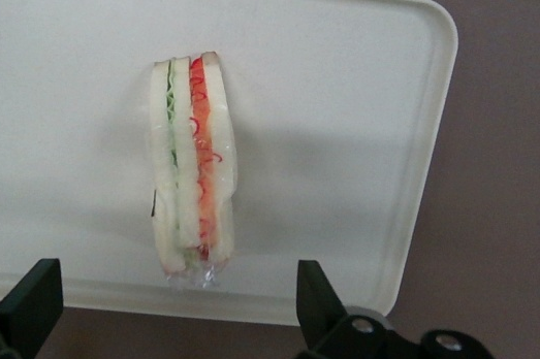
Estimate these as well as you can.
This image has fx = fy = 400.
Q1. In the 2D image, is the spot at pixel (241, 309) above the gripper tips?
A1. No

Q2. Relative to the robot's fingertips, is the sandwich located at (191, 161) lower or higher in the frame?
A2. Higher

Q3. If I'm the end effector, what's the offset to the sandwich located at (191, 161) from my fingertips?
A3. Right by 0.0 centimetres, then up by 2.6 centimetres, then forward by 7.7 centimetres

